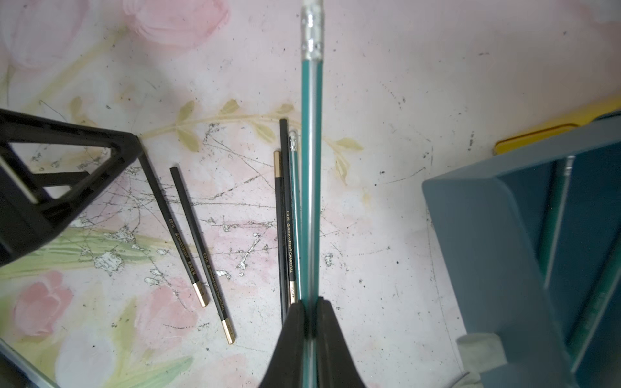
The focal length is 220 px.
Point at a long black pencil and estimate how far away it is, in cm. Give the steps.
Location: (184, 199)
Edges: (173, 166), (233, 342)
Span in pixels = √((233 - 173)² + (342 - 166)²) = 186 px
Physical span ≈ 17.6 cm
Distance = focal length · physical span / span in pixels = 220 · 17.6 / 186 = 20.8 cm
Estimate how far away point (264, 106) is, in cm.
22.5
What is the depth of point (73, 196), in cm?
11.8
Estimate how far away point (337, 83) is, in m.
0.23
